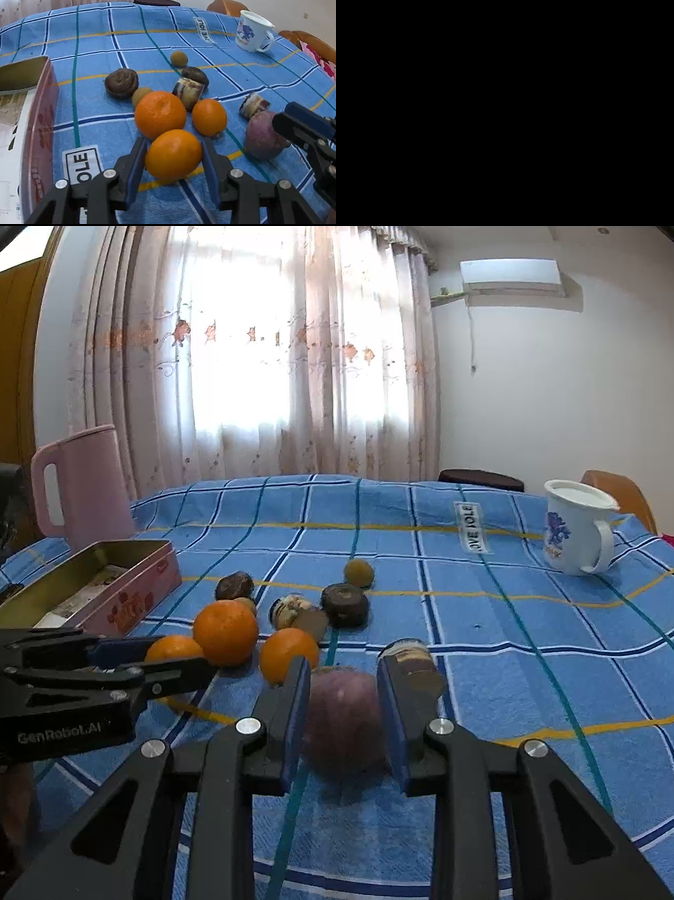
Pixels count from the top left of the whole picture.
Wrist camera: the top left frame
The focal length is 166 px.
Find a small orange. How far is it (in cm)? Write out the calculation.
Position in the image: (209, 113)
Edges: (195, 104), (223, 131)
Span in the image = sqrt((223 - 195)^2 + (131 - 104)^2) = 39 px
Real span ≈ 3.9 cm
Depth = focal length * real span / span in the image = 166 * 3.9 / 39 = 16.6 cm
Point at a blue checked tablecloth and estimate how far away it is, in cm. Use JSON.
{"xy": [96, 45], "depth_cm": 28.3}
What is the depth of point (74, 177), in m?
0.109
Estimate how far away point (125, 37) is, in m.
0.321
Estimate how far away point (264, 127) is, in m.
0.132
